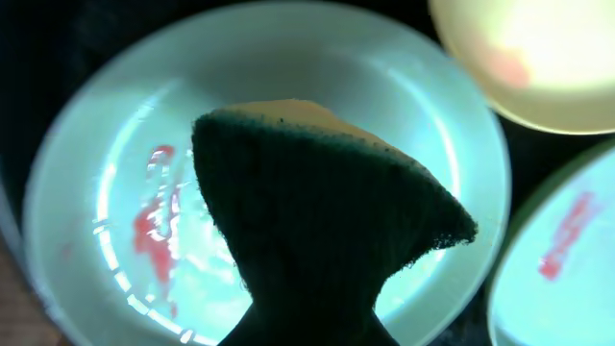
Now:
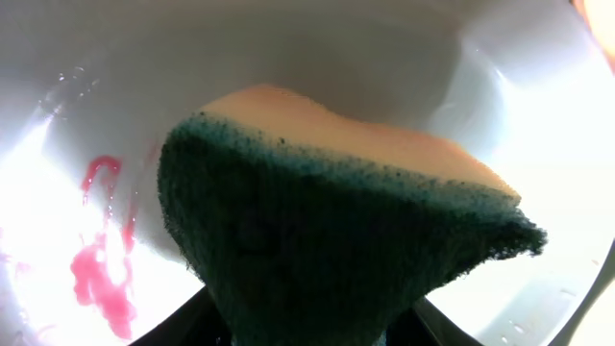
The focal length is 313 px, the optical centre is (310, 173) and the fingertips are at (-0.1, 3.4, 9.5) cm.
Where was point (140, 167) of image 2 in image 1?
[187, 153]
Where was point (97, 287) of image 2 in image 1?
[148, 240]
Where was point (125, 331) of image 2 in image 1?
[166, 277]
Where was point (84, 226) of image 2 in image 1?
[144, 195]
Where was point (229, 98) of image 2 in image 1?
[250, 103]
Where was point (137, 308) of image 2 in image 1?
[174, 259]
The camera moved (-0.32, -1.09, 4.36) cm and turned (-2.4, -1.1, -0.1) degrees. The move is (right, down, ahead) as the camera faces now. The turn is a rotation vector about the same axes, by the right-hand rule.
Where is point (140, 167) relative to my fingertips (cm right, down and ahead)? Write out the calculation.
Match in image 1: (187, 153)
Lens distortion: small
With the camera's turn undone = (187, 153) rotated by (2.4, 1.1, 0.1) degrees = (194, 140)
Parallax in x = 194 − 140 = 54 px
Pixels from centre = 194 − 310 = -116 px
Depth = (focal length × move right − pixels from centre × move ahead) / parallax = (313 × (-0.32) − (-116) × 4.36) / 54 = (-100.16 − (-505.76)) / 54 = 405.6 / 54 = 7.5 cm
Right of the camera = (x − centre x) × depth / focal length = (140 − 310) × 7.5 / 313 = -4.1 cm
Down from the camera = (y − centre y) × depth / focal length = (167 − 173) × 7.5 / 313 = -0.1 cm
From the fingertips = (right, down, depth) − fingertips = (-4.1, -0.1, 7.5) − (-0.1, 3.4, 9.5) = (-4.0, -3.5, -2.0) cm
Is that point where the fingertips would close? no
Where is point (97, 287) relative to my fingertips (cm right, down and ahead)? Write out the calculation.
Match in image 1: (148, 240)
Lens distortion: small
With the camera's turn undone = (148, 240) rotated by (2.4, 1.1, 0.1) degrees = (157, 226)
Parallax in y = 226 − 287 = -61 px
Pixels from centre = 226 − 173 = 53 px
Depth = (focal length × move down − pixels from centre × move ahead) / parallax = (313 × (-1.09) − 53 × 4.36) / (-61) = (-341.17 − 231.08) / (-61) = -572.25 / (-61) = 9.4 cm
Right of the camera = (x − centre x) × depth / focal length = (97 − 310) × 9.4 / 313 = -6.4 cm
Down from the camera = (y − centre y) × depth / focal length = (287 − 173) × 9.4 / 313 = 3.4 cm
From the fingertips = (right, down, depth) − fingertips = (-6.4, 3.4, 9.4) − (-0.1, 3.4, 9.5) = (-6.3, 0.0, -0.1) cm
Is that point where the fingertips would close? no
